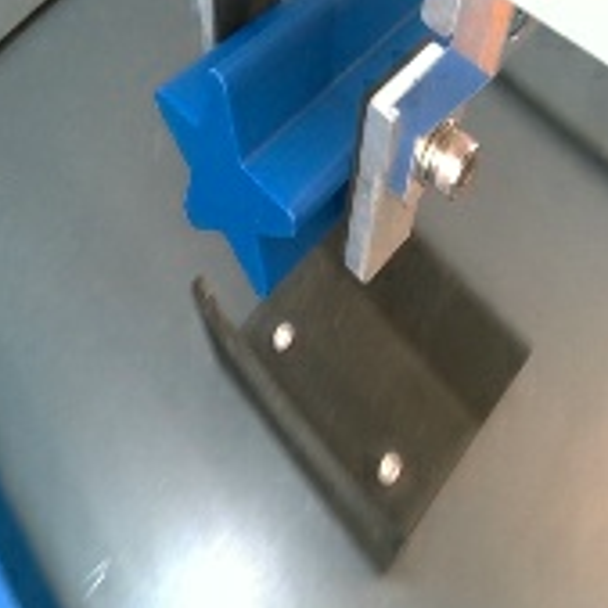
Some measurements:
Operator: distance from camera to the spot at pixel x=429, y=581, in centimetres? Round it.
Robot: 28 cm
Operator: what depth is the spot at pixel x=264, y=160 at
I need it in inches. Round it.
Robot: 5 in
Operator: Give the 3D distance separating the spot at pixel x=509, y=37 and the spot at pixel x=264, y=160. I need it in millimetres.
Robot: 52 mm
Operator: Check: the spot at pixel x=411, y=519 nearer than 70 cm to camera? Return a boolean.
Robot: true
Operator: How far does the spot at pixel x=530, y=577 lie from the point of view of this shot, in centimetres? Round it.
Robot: 28 cm
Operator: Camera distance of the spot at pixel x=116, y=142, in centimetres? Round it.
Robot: 36 cm
